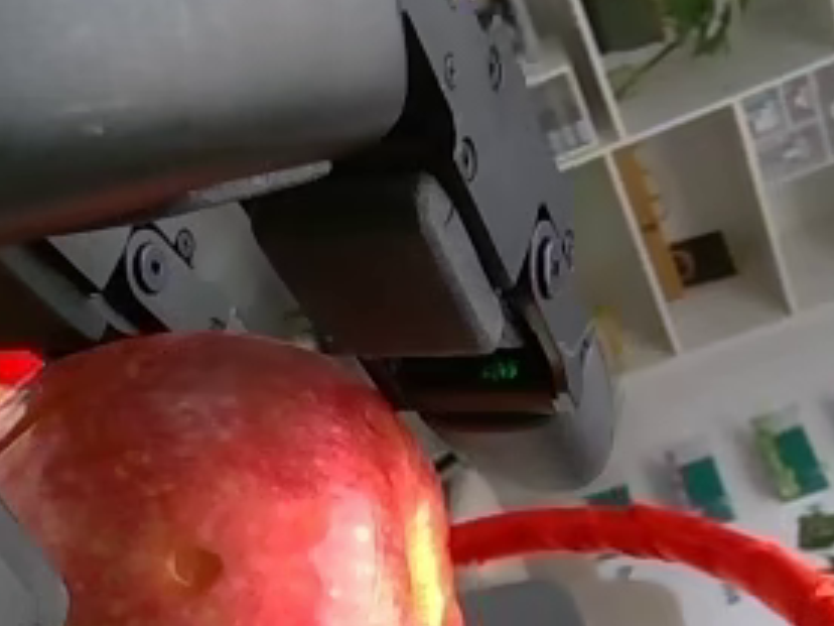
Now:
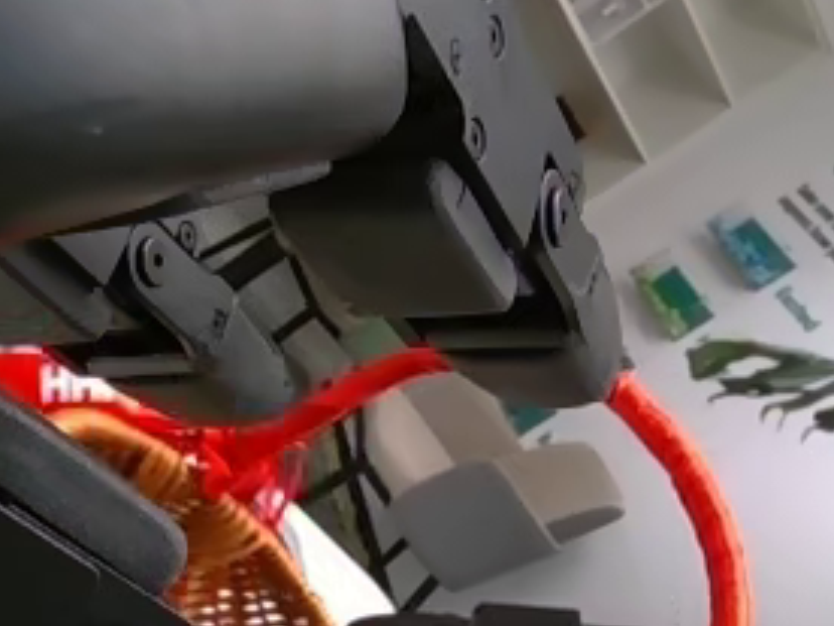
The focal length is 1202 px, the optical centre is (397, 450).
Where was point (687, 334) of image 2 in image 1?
[798, 498]
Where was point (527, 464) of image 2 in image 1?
[601, 595]
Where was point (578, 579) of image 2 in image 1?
out of view
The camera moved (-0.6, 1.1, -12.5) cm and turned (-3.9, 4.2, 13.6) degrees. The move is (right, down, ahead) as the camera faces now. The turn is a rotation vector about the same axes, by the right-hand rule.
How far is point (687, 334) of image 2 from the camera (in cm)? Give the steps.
In image 1: (798, 498)
Lens distortion: small
Corrected for the turn = (798, 498) rotated by (3.9, -4.2, -13.6) degrees = (694, 333)
Parallax in x = 694 − 687 = 7 px, too small to triangulate
Depth by eye ≈ 364.3 cm
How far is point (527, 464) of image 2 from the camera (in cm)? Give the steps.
In image 1: (601, 595)
Lens distortion: small
Corrected for the turn = (601, 595) rotated by (3.9, -4.2, -13.6) degrees = (530, 471)
Parallax in y = 471 − 464 = 7 px, too small to triangulate
Depth by eye ≈ 321.3 cm
